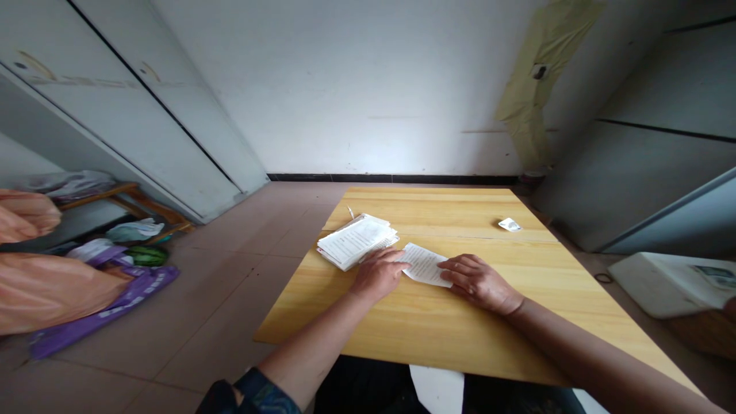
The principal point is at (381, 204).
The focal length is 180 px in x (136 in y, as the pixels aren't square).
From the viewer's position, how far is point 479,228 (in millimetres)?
484

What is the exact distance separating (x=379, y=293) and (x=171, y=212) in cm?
177.0

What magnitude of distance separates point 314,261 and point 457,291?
30.4 centimetres

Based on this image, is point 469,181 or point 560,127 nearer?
point 560,127

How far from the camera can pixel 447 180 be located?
173.8 cm

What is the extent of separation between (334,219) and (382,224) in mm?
165

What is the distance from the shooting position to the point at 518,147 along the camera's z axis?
4.410 ft

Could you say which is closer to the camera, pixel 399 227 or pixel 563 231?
pixel 399 227

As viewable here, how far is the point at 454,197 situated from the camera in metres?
0.620

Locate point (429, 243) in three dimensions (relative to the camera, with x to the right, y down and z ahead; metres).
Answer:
(0.119, 0.128, 0.453)

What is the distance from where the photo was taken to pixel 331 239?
0.445 metres

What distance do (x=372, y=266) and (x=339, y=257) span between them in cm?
10.0

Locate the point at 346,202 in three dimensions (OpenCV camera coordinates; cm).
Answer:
(-12.3, -1.1, 62.7)

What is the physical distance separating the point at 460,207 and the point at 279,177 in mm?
1934

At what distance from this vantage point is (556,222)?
1.084 m

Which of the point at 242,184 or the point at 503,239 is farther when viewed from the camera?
the point at 242,184

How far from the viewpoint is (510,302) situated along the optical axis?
0.906ft

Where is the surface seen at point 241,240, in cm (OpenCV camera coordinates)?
(-92.3, 31.5, 118.7)

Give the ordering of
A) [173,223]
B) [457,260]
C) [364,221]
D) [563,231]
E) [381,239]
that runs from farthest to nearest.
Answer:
[173,223]
[563,231]
[364,221]
[381,239]
[457,260]

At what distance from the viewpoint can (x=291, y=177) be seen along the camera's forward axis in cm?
187.8

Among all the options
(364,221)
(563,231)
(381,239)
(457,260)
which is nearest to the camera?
(457,260)

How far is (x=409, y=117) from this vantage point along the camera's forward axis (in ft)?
4.672

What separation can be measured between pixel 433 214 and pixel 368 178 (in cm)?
133.1
